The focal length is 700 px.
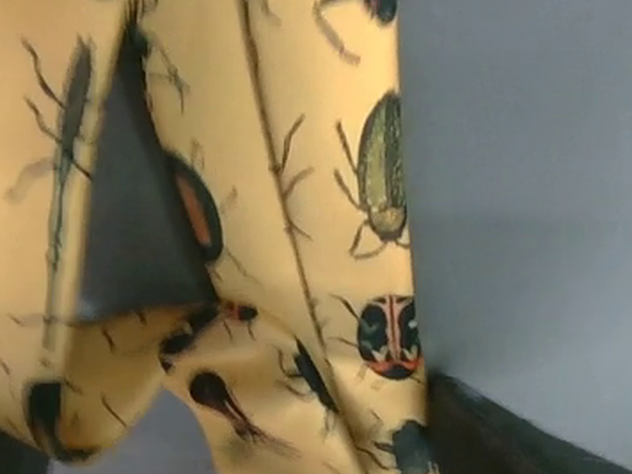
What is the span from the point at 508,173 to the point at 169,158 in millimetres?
56

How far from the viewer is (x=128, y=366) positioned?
11.5 centimetres

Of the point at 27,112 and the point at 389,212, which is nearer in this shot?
the point at 27,112

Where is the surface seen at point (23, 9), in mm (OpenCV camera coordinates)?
(-32, -25, 74)

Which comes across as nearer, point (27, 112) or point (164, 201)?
point (27, 112)

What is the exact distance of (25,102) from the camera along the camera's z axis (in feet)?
0.249

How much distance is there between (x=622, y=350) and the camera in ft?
0.474

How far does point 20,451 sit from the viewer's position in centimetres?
11.9

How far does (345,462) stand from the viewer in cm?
12.8

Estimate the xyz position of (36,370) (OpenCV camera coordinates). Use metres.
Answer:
(-0.037, 0.017, 0.087)

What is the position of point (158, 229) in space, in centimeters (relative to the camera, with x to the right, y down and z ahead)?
(-2.9, -0.1, 12.4)

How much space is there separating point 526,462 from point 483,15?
0.064 metres

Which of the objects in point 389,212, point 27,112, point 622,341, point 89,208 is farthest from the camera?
point 622,341

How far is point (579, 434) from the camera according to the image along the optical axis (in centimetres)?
15.9

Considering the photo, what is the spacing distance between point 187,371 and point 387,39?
0.203 ft

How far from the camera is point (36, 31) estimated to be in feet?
0.244

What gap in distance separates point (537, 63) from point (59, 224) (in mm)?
74

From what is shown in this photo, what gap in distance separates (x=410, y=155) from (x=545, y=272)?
36mm

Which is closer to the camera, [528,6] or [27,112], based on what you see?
[27,112]

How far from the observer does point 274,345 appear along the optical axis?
11.3 cm

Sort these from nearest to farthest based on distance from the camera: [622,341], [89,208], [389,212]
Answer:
[389,212] < [89,208] < [622,341]

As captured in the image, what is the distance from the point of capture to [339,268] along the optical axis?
10.6 centimetres

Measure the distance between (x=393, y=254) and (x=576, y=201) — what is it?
3.9 centimetres
